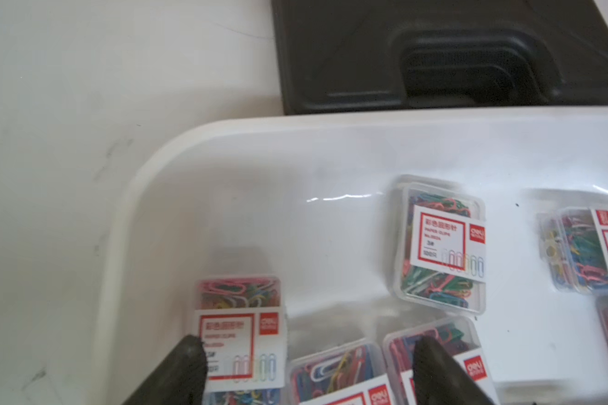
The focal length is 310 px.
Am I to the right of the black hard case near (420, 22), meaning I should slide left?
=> no
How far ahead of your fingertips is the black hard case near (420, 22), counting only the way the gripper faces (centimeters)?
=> about 14.9 centimeters
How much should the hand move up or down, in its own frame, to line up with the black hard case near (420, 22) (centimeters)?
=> up: 8.2 centimeters
